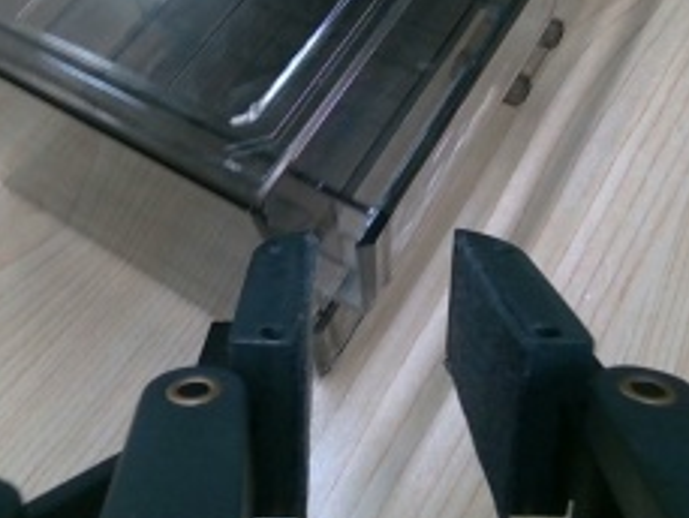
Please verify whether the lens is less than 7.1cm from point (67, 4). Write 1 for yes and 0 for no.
0
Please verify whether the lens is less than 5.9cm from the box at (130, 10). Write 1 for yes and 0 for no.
0
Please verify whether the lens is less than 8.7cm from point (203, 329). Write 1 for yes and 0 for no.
0
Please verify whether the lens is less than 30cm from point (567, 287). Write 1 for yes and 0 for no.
1
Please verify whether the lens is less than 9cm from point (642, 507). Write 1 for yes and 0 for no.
1
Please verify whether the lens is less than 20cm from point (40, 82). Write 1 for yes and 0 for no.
1
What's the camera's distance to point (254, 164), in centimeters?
10
